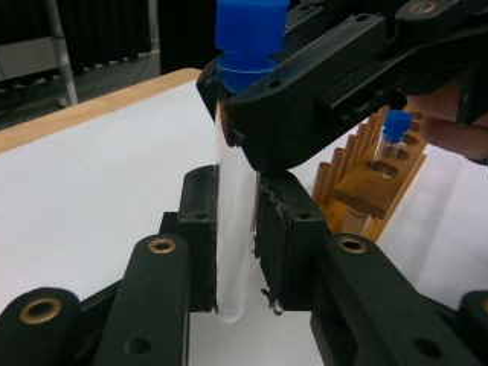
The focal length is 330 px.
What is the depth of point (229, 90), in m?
0.072
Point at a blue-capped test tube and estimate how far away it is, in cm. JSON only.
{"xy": [252, 19], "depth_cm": 6.3}
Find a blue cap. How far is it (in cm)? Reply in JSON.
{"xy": [397, 122], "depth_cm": 22.3}
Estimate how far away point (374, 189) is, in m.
0.223
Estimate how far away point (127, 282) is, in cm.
6.1
